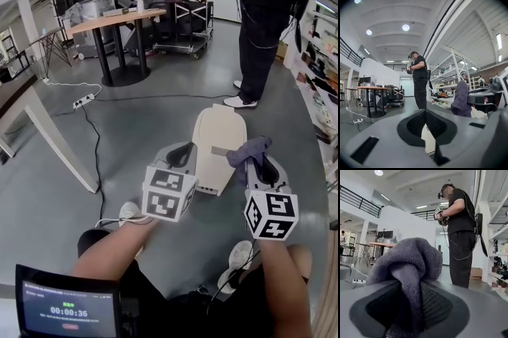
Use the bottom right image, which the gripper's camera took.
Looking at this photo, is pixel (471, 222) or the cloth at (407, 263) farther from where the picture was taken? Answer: pixel (471, 222)
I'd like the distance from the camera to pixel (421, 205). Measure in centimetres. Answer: about 788.6 centimetres
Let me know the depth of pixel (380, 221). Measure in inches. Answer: about 197.1 inches
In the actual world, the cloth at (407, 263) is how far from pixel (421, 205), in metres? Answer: about 9.138 metres
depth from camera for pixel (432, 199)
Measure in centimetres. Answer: about 689.7 centimetres
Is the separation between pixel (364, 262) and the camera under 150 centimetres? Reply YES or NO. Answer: NO
